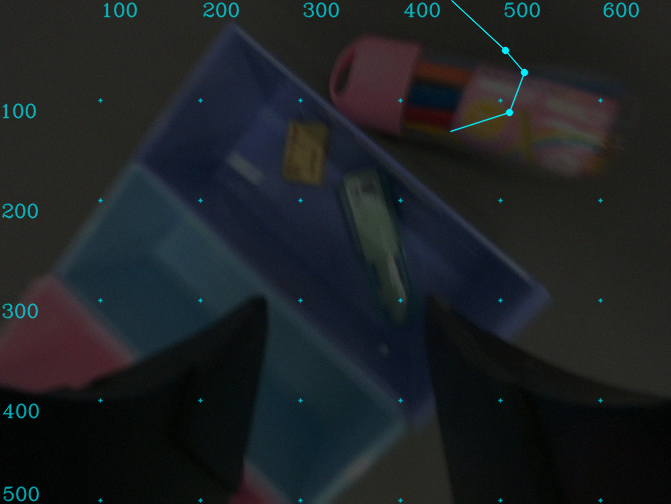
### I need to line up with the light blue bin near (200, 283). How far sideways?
91 mm to the left

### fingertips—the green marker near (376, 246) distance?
roughly 75 mm

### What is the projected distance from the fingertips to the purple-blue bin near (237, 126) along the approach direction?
roughly 118 mm

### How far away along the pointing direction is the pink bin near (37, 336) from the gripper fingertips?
roughly 28 mm

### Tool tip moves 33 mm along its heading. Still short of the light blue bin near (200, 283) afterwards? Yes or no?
yes

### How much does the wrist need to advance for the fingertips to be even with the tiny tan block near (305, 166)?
roughly 98 mm

